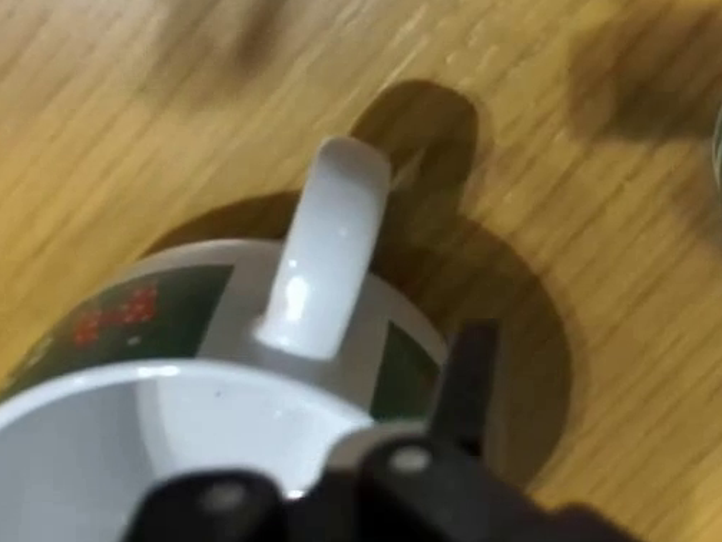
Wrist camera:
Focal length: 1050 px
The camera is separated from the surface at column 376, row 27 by 11 inches.
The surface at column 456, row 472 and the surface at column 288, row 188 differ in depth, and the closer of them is the surface at column 456, row 472.
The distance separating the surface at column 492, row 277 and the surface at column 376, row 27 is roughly 3 inches.
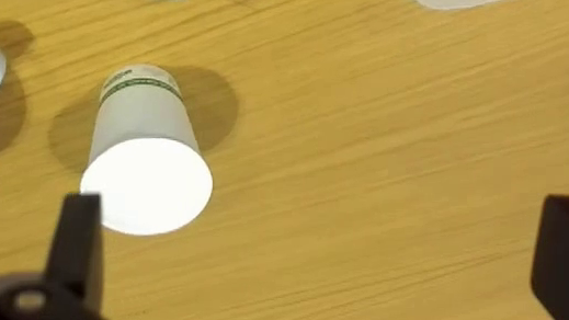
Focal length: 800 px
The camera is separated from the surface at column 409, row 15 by 24 inches.
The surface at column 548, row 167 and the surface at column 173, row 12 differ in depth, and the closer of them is the surface at column 173, row 12.
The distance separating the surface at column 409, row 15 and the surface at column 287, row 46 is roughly 4 inches.
